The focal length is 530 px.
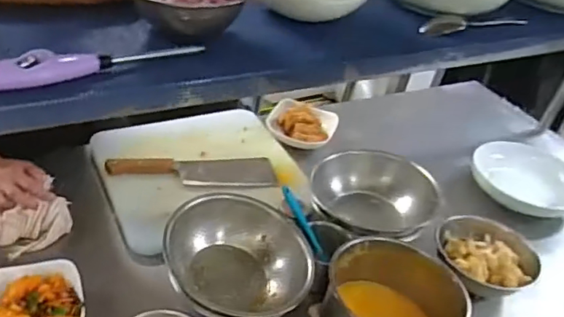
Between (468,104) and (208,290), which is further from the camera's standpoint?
(468,104)

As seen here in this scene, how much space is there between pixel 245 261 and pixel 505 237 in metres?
0.46

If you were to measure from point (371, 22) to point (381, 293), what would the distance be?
1.315 ft

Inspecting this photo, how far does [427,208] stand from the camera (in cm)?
97.7

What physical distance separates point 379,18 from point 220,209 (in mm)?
372

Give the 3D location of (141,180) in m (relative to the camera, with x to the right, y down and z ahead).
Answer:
(-0.273, 0.042, 0.983)

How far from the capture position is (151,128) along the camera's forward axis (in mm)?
1111

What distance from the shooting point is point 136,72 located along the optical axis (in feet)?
1.86

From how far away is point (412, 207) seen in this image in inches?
39.08

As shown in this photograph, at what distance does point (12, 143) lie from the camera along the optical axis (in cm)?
94.5

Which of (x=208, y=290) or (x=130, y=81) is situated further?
(x=208, y=290)

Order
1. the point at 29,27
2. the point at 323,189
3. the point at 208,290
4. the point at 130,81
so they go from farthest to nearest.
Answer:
the point at 323,189 → the point at 208,290 → the point at 29,27 → the point at 130,81

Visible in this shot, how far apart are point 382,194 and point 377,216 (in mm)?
42

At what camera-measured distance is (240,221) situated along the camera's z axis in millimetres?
864

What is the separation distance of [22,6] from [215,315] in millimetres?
507

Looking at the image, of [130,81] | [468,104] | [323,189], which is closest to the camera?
[130,81]

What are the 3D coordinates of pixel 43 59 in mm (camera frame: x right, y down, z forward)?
(-242, -100, 506)

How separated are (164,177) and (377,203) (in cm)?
40.2

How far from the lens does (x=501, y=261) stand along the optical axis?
3.127 feet

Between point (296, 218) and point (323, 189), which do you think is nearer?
point (296, 218)

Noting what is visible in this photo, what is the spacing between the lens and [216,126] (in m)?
1.16

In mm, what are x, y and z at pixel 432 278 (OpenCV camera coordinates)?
(207, 173, 805)

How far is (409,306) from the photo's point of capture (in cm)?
83.0
